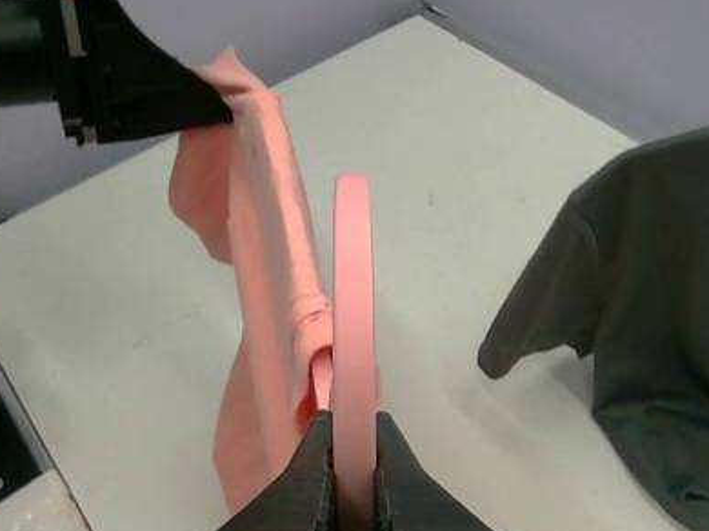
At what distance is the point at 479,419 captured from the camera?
608 millimetres

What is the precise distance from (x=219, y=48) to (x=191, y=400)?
495 mm

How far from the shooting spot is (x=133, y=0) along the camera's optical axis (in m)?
0.831

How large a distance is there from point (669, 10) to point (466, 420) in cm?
49.1

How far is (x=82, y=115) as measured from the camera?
0.401 meters

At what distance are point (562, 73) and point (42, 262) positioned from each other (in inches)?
26.24

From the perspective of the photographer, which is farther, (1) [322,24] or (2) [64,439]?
(1) [322,24]

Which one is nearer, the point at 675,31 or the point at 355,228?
the point at 355,228

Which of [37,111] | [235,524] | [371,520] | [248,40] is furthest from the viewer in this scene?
[248,40]

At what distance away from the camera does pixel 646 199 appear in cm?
45.7

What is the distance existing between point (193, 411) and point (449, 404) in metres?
0.228

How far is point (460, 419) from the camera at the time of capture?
1.998 ft

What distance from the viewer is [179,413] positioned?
2.082 ft

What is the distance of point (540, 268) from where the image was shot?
0.505 metres

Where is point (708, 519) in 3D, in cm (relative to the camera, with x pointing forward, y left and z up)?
(51.9, -26.7, -19.1)

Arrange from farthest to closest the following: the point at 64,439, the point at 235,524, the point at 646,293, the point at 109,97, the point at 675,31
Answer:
the point at 675,31
the point at 64,439
the point at 646,293
the point at 109,97
the point at 235,524

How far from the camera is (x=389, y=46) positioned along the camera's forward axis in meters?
1.004

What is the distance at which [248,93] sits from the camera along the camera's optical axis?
13.70 inches

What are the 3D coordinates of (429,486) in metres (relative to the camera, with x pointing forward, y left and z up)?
(0.103, -0.011, -0.033)

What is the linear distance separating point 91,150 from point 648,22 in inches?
26.45

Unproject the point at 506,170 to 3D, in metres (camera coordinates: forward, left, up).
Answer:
(0.817, -0.172, 0.106)

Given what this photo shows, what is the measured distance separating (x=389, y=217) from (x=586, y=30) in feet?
1.117

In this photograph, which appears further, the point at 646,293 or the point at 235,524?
the point at 646,293
